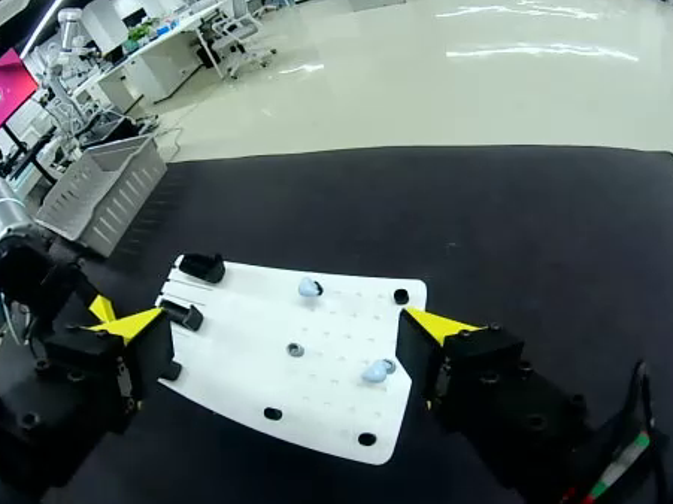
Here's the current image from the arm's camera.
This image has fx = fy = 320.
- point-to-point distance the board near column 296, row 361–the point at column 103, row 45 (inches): 266.7
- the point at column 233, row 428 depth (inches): 9.4
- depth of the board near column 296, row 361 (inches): 10.3
